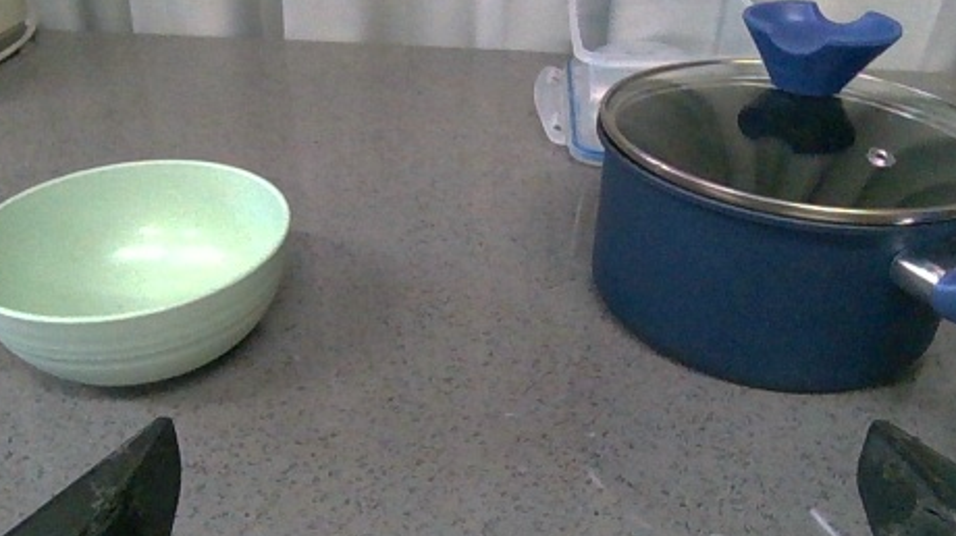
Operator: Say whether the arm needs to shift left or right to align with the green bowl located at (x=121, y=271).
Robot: Left.
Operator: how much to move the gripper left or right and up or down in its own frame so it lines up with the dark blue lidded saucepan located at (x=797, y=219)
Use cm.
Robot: Right: 12.4 centimetres, down: 7.0 centimetres.
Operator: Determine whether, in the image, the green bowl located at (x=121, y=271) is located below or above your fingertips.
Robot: Above.
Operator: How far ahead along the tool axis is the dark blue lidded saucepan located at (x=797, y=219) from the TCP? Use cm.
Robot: About 19.3 centimetres.
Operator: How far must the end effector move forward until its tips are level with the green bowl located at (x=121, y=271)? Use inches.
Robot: About 10.6 inches.
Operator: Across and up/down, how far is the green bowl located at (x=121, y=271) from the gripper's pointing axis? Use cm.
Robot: Left: 16.2 centimetres, down: 13.9 centimetres.
